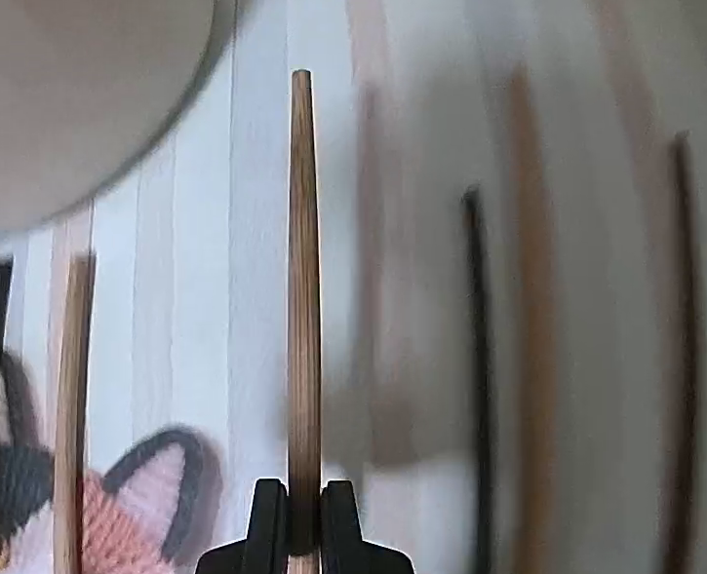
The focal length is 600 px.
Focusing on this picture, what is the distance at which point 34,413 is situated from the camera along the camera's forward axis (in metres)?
0.166

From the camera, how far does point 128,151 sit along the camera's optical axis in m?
0.178

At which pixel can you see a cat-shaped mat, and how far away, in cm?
[110, 541], 16.0 cm

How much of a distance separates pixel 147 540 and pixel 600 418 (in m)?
0.141

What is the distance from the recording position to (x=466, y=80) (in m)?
0.188

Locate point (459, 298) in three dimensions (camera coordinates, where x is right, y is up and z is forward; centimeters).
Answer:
(3.1, -0.3, 17.5)

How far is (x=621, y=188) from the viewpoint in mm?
180

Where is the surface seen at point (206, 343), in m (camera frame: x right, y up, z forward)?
(-0.043, -0.016, 0.173)

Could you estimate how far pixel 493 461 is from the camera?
0.166 m

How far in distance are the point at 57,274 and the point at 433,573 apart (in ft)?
0.490

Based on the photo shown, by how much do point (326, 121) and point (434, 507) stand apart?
123mm

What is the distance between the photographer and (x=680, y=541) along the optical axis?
0.158 metres

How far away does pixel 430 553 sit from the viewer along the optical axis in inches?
6.34

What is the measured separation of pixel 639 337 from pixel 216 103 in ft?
0.505

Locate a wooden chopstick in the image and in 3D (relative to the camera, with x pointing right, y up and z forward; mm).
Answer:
[300, 266], at (-12, 5, 137)

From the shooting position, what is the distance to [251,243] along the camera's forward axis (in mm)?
179
